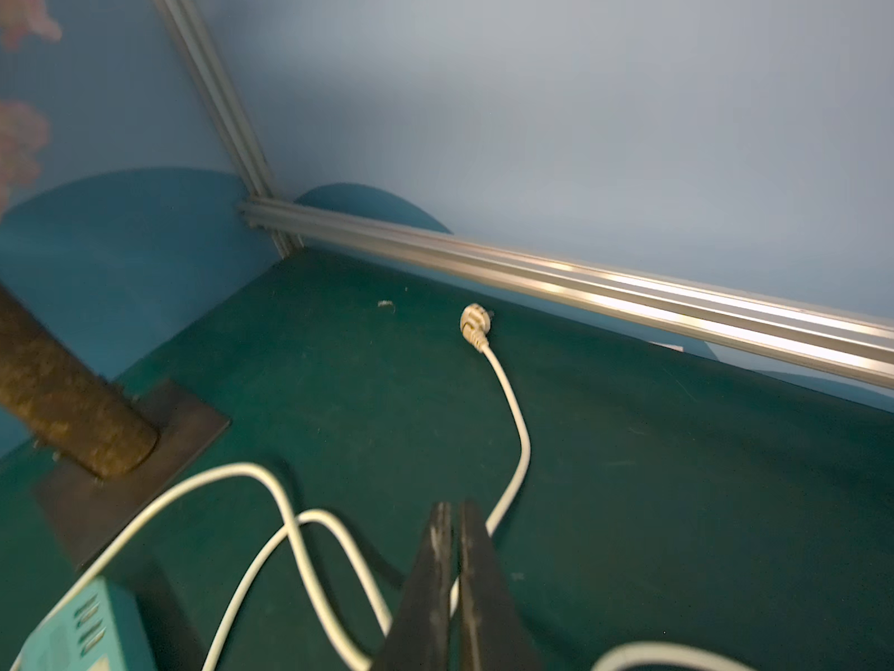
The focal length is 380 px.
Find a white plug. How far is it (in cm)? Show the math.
Position in the image: (474, 325)
Edges: (472, 344), (478, 304)
Apparent span = sqrt((478 - 472)**2 + (344 - 304)**2) = 40 px
Real span ~ 4.5 cm
Distance = focal length * real span / apparent span = 380 * 4.5 / 40 = 42.8 cm
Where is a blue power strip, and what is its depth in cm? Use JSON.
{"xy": [91, 637], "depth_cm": 24.4}
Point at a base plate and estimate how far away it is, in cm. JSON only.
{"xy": [87, 506], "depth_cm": 35.5}
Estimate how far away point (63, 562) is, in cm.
32.1
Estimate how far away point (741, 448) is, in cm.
29.1
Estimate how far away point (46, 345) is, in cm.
30.6
